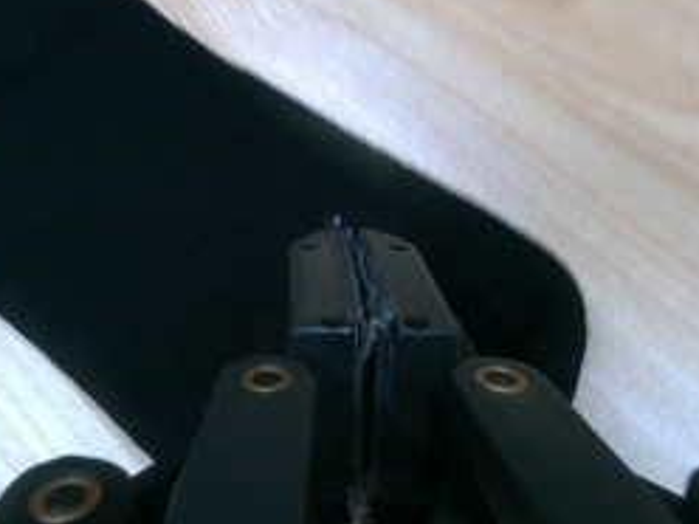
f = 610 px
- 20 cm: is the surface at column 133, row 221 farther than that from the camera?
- No.
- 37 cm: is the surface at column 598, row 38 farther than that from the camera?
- No.
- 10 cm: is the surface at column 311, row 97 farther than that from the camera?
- Yes.
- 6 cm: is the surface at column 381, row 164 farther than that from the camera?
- Yes.
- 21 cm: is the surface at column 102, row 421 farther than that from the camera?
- No.
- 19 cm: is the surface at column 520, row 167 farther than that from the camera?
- No.
